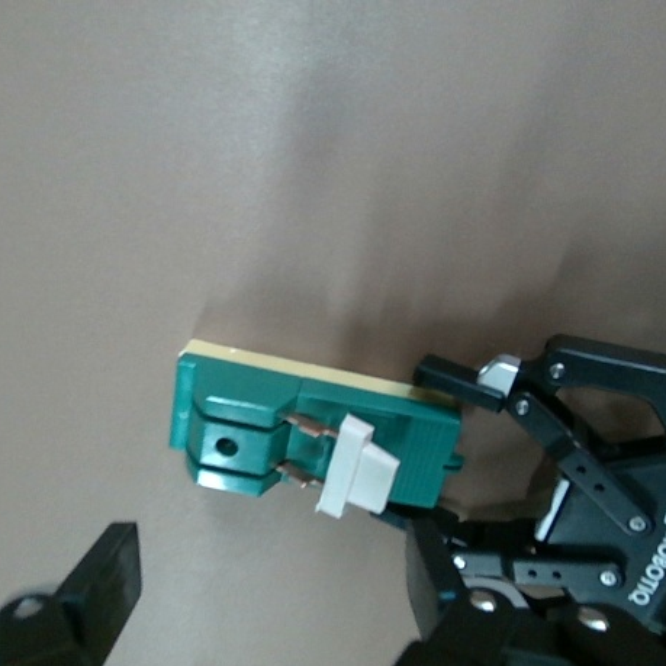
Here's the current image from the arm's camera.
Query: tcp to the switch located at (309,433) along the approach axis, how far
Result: 5.3 cm
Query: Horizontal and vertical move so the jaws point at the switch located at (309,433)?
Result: 1.0 cm to the right / 2.2 cm up
